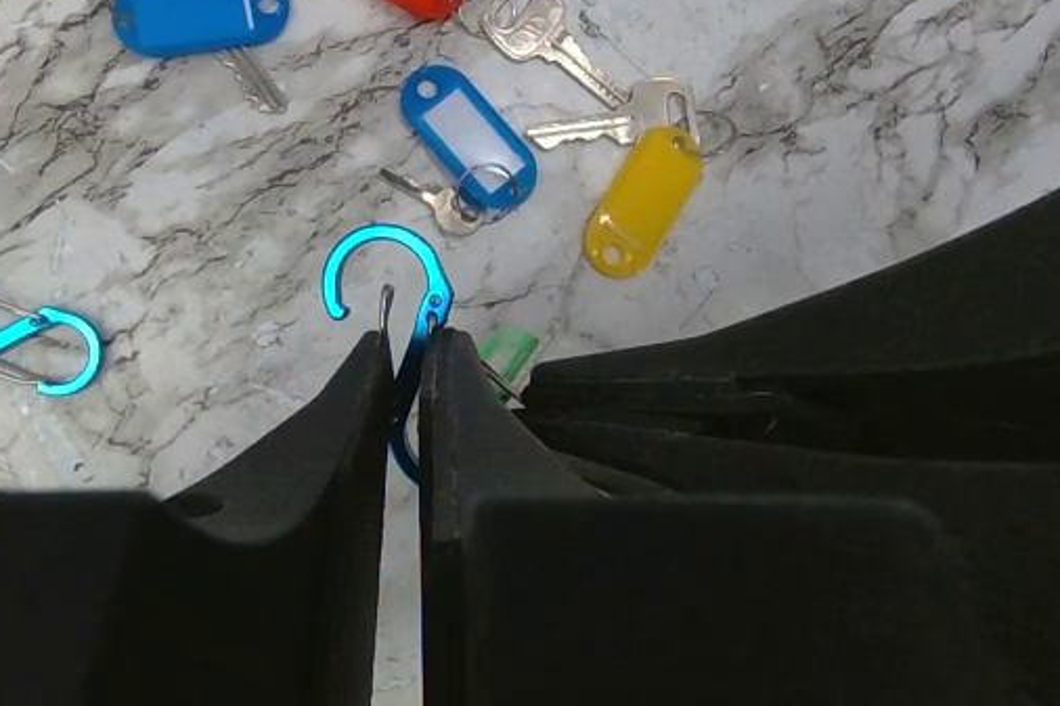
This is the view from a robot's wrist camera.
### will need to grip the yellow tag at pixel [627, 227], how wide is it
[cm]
2.2

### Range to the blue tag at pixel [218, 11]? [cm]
23.0

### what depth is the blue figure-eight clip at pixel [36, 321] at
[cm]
21.5

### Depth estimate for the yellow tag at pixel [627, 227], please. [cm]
24.2

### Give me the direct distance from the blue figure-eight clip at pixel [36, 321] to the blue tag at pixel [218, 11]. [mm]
98

